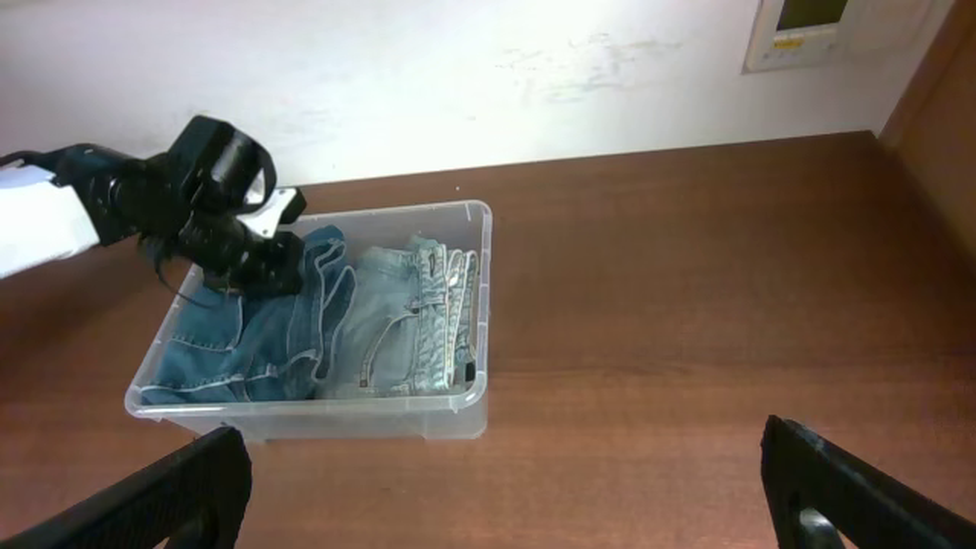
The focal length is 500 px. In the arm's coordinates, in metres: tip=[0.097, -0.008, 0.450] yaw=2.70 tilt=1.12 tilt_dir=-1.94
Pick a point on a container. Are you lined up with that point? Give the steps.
Container: pixel (446, 417)
Spot straight below the gripper: below the image
Gap right in the image ≈ -0.093 m
Gap up in the image ≈ 0.173 m
Image right, in the arm's axes = (cos(yaw), sin(yaw)) = (cos(2.70), sin(2.70)) = (-0.904, 0.427)
Image up, in the arm's axes = (-sin(yaw), cos(yaw)) = (-0.427, -0.904)
Move = gap right * image right + gap up * image up = -0.093 * (-0.904, 0.427) + 0.173 * (-0.427, -0.904) = (0.010, -0.196) m
Goal = tip + move = (0.097, -0.008) + (0.010, -0.196) = (0.107, -0.204) m
Length of the move = sqrt(0.010^2 + (-0.196)^2) = 0.196 m
Lined up (within 0.02 m)? 0.196 >= 0.02, so no
